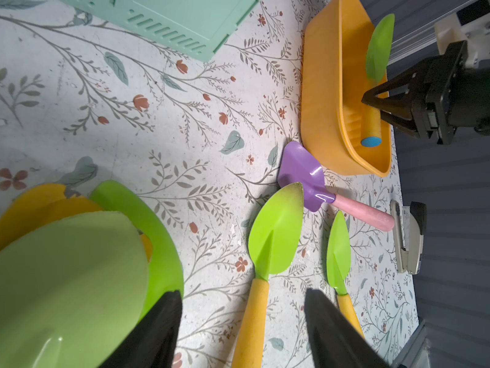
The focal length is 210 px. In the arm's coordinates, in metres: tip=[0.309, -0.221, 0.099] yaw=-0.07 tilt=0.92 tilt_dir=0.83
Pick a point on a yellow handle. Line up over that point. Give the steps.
Yellow handle: at (247, 357)
Going straight down, the gripper lands at: (181, 276)
Error right in the image ~ 0.054 m
Error up in the image ~ -0.060 m
Image right, in the arm's axes = (cos(yaw), sin(yaw)) = (cos(-0.07), sin(-0.07)) = (0.998, -0.070)
Image up, in the arm's axes = (-sin(yaw), cos(yaw)) = (0.070, 0.998)
Move = error right * image right + error up * image up = 0.054 * (0.998, -0.070) + (-0.060) * (0.070, 0.998) = (0.050, -0.064) m
Goal = tip + move = (0.309, -0.221) + (0.050, -0.064) = (0.359, -0.285) m
Distance to move = sqrt(0.050**2 + (-0.064)**2) = 0.081 m
Lined up already (within 0.02 m)? 0.081 >= 0.02, so no
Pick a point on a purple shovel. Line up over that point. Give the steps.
Purple shovel: at (300, 167)
Going straight down, the gripper lands at: (181, 276)
Error right in the image ~ 0.161 m
Error up in the image ~ 0.105 m
Image right, in the arm's axes = (cos(yaw), sin(yaw)) = (cos(-0.07), sin(-0.07)) = (0.998, -0.070)
Image up, in the arm's axes = (-sin(yaw), cos(yaw)) = (0.070, 0.998)
Move = error right * image right + error up * image up = 0.161 * (0.998, -0.070) + 0.105 * (0.070, 0.998) = (0.168, 0.094) m
Goal = tip + move = (0.309, -0.221) + (0.168, 0.094) = (0.477, -0.127) m
Distance to move = sqrt(0.168**2 + 0.094**2) = 0.193 m
Lined up already (within 0.02 m)? 0.193 >= 0.02, so no
